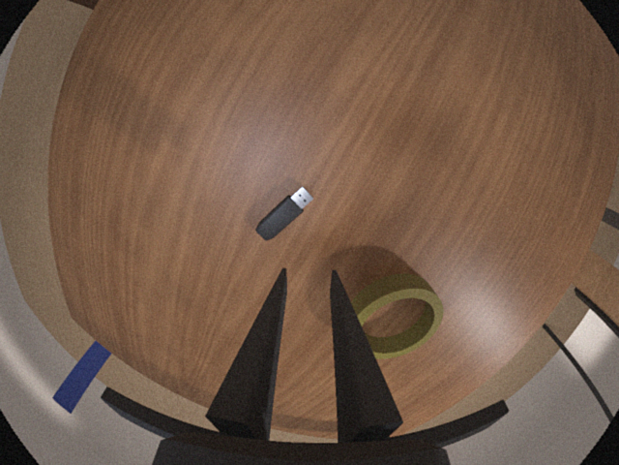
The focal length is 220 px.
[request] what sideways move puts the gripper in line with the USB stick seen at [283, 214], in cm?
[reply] Left: 2.0 centimeters.
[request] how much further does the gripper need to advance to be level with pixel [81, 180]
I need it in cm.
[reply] Approximately 6.4 centimeters.
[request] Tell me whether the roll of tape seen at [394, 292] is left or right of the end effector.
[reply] Right.
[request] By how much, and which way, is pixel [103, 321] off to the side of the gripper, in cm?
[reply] Left: 37.0 centimeters.
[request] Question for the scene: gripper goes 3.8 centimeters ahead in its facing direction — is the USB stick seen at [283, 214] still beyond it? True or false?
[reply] True.
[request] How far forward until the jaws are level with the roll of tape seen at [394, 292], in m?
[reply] Approximately 0.036 meters.
